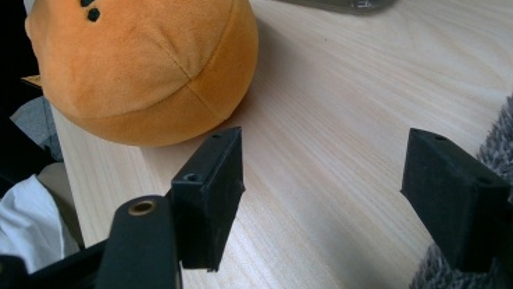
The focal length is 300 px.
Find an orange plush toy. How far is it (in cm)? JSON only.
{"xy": [142, 31], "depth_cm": 12.9}
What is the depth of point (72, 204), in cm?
31.4
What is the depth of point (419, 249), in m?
0.130
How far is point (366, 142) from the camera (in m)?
0.166
